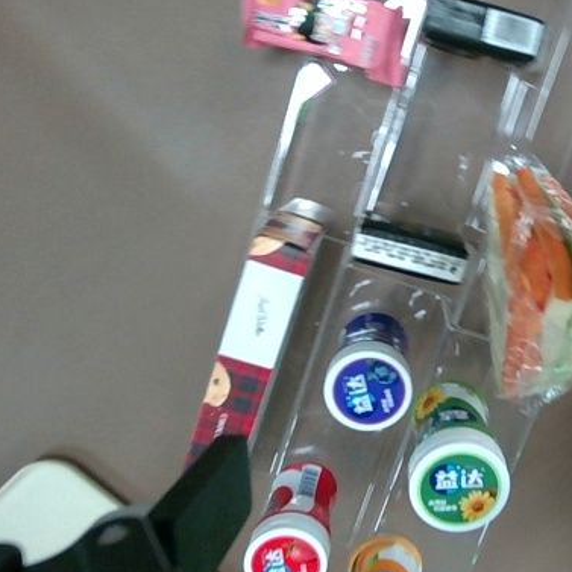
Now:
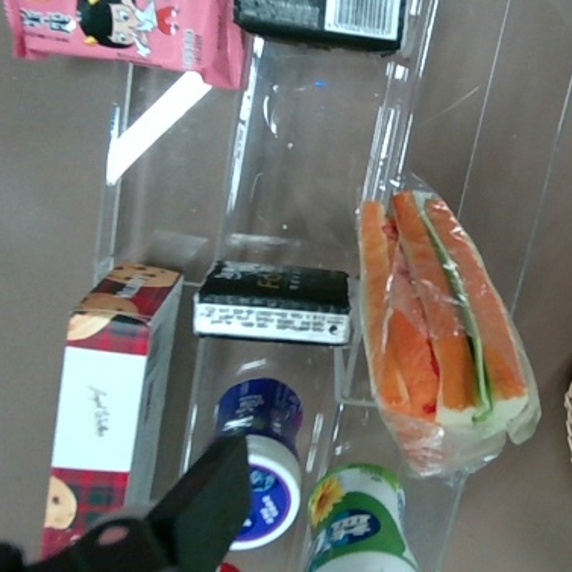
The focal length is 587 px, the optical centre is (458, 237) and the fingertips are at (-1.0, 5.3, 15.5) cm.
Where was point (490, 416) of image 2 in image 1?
out of view
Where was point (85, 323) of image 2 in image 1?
[265, 244]
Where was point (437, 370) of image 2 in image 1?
[550, 276]
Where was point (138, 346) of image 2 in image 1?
[298, 268]
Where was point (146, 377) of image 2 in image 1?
[298, 294]
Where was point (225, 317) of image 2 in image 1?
[375, 247]
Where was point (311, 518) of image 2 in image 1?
[417, 414]
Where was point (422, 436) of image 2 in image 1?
[528, 331]
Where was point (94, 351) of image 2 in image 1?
[267, 266]
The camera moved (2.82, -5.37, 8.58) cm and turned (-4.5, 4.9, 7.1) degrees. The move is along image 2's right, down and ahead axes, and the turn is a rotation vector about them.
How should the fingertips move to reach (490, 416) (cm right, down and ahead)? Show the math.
Same point in image 1: out of view, so can't triangulate
Estimated depth ≈ 19.3 cm
Right of the camera = (x − centre x) × depth ÷ focal length = (490 − 458) × 19.3 ÷ 587 = 1.1 cm
Down from the camera = (y − centre y) × depth ÷ focal length = (416 − 237) × 19.3 ÷ 587 = 5.9 cm
Offset = (right, down, depth) − fingertips = (1.1, 5.9, 19.3) − (-1.0, 5.3, 15.5) = (2.1, 0.6, 3.8) cm
Between the fingers? no
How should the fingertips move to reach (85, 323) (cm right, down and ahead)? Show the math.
Same point in image 1: (265, 244)
Lens distortion: small
Corrected for the turn = (265, 244) rotated by (4.5, -4.9, -7.1) degrees = (207, 225)
Disparity in x = 207 − 85 = 122 px
Pixels from centre = 207 − 458 = -251 px
Depth = (focal length × move right − pixels from centre × move ahead) ÷ disparity = (587 × 2.82 − (-251) × 8.58) ÷ 122 = (1655.34 − (-2153.58)) ÷ 122 = 3808.92 ÷ 122 = 31.2 cm
Right of the camera ≈ -20.1 cm
Down from the camera ≈ 4.7 cm
Offset = (right, down, depth) − fingertips = (-20.1, 4.7, 31.2) − (-1.0, 5.3, 15.5) = (-19.1, -0.6, 15.7) cm
Between the fingers? no
